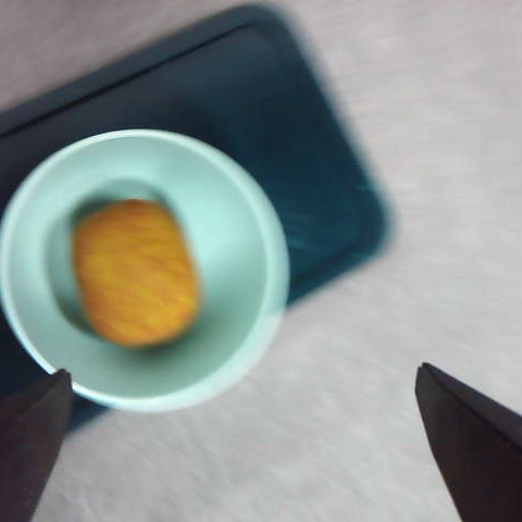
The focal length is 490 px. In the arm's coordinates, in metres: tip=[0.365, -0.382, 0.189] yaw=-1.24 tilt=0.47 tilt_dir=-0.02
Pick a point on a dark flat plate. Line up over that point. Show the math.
Dark flat plate: pixel (303, 131)
Going straight down, the gripper lands at: (207, 342)
Error right in the picture ≈ 0.059 m
Error up in the picture ≈ 0.119 m
Picture right, in the arm's axes = (cos(yaw), sin(yaw)) = (cos(-1.24), sin(-1.24)) = (0.325, -0.946)
Picture up, in the arm's axes = (-sin(yaw), cos(yaw)) = (0.946, 0.325)
Move = error right * picture right + error up * picture up = 0.059 * (0.325, -0.946) + 0.119 * (0.946, 0.325) = (0.132, -0.017) m
Goal = tip + move = (0.365, -0.382) + (0.132, -0.017) = (0.497, -0.399) m
Distance to move = sqrt(0.132^2 + (-0.017)^2) = 0.133 m
Lined up before the move (within 0.02 m)? 0.133 >= 0.02, so no
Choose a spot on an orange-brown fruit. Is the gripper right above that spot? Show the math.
Orange-brown fruit: pixel (135, 272)
Going straight down, the gripper lands at: (207, 342)
Error right in the picture ≈ -0.034 m
Error up in the picture ≈ 0.034 m
Picture right, in the arm's axes = (cos(yaw), sin(yaw)) = (cos(-1.24), sin(-1.24)) = (0.325, -0.946)
Picture up, in the arm's axes = (-sin(yaw), cos(yaw)) = (0.946, 0.325)
Move = error right * picture right + error up * picture up = -0.034 * (0.325, -0.946) + 0.034 * (0.946, 0.325) = (0.021, 0.043) m
Goal = tip + move = (0.365, -0.382) + (0.021, 0.043) = (0.386, -0.339) m
Distance to move = sqrt(0.021^2 + 0.043^2) = 0.048 m
Lined up (within 0.02 m)? 0.048 >= 0.02, so no
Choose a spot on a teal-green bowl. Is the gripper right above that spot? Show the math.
Teal-green bowl: pixel (249, 218)
Going straight down, the gripper lands at: (207, 342)
Error right in the picture ≈ 0.018 m
Error up in the picture ≈ 0.059 m
Picture right, in the arm's axes = (cos(yaw), sin(yaw)) = (cos(-1.24), sin(-1.24)) = (0.325, -0.946)
Picture up, in the arm's axes = (-sin(yaw), cos(yaw)) = (0.946, 0.325)
Move = error right * picture right + error up * picture up = 0.018 * (0.325, -0.946) + 0.059 * (0.946, 0.325) = (0.062, 0.002) m
Goal = tip + move = (0.365, -0.382) + (0.062, 0.002) = (0.427, -0.380) m
Distance to move = sqrt(0.062^2 + 0.002^2) = 0.062 m
Lined up (within 0.02 m)? 0.062 >= 0.02, so no
